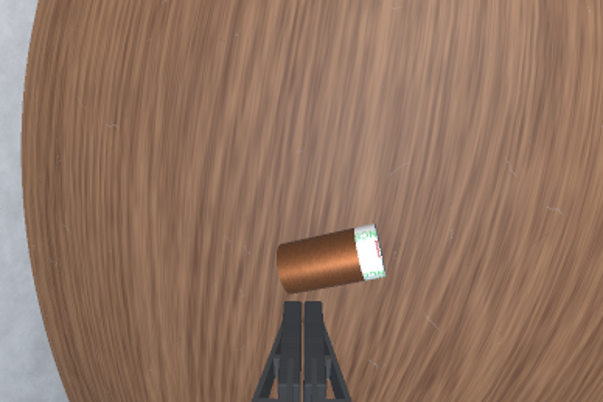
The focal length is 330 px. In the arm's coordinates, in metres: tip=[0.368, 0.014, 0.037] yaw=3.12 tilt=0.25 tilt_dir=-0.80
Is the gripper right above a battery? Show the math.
Battery: at (330, 259)
Where the gripper would land: (328, 243)
Offset right in the image ≈ 0.002 m
Offset up in the image ≈ -0.008 m
Image right, in the arm's axes = (cos(yaw), sin(yaw)) = (cos(3.12), sin(3.12)) = (-1.000, 0.022)
Image up, in the arm's axes = (-sin(yaw), cos(yaw)) = (-0.022, -1.000)
Move = offset right × image right + offset up × image up = 0.002 × (-1.000, 0.022) + (-0.008) × (-0.022, -1.000) = (-0.002, 0.008) m
Goal = tip + move = (0.368, 0.014) + (-0.002, 0.008) = (0.366, 0.022) m
Length of the move = √((-0.002)² + 0.008²) = 0.008 m
Lined up (within 0.02 m)? 0.008 < 0.02, so yes
